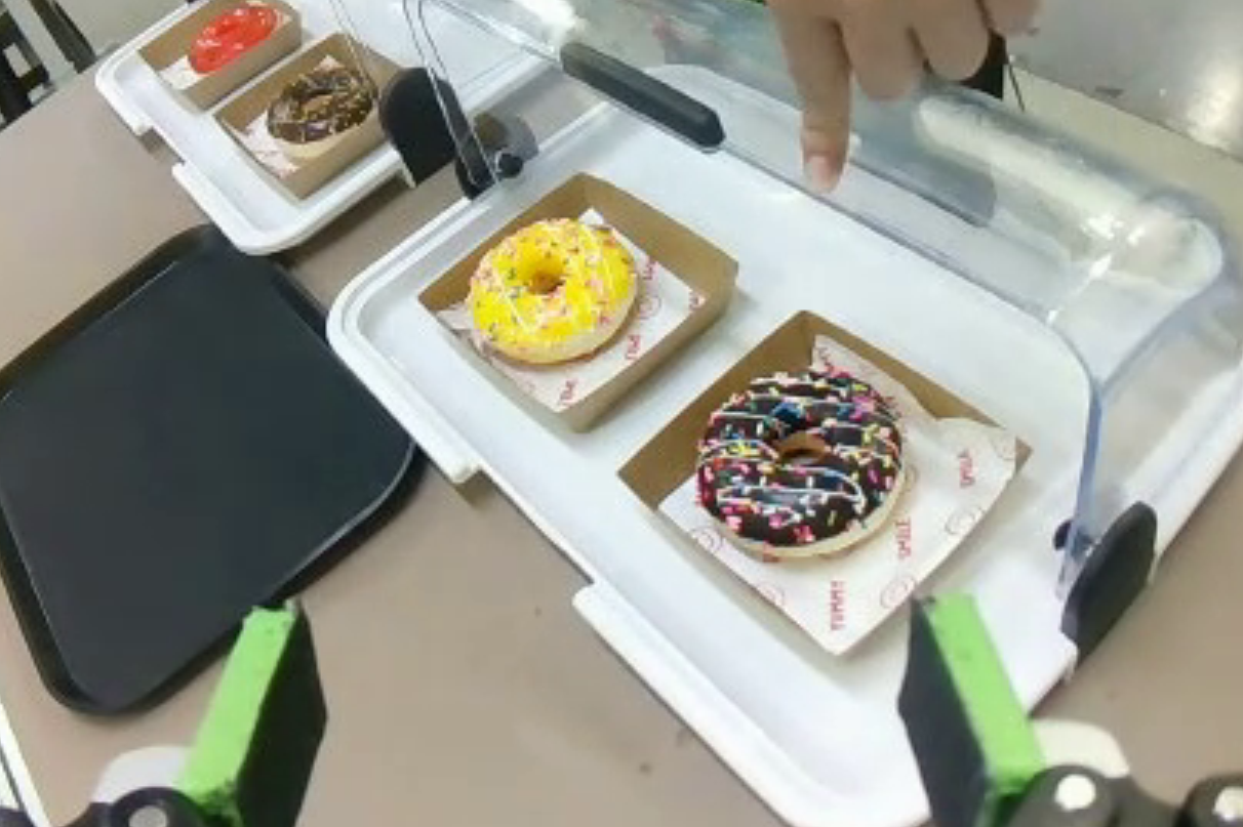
Question: Is the width of the donut at (801,447) above 6 cm? Reply YES or NO.
Answer: YES

Question: Which one's further back, the donut at (801,447) or the shallow brown cardboard holder at (666,238)? Tell me briefly.
Answer: Farther: the shallow brown cardboard holder

Question: How far apart are the shallow brown cardboard holder at (666,238) and the black tray at (179,453) in real space, point to point? Tell me briefly.
Answer: That's roughly 32.4 cm.

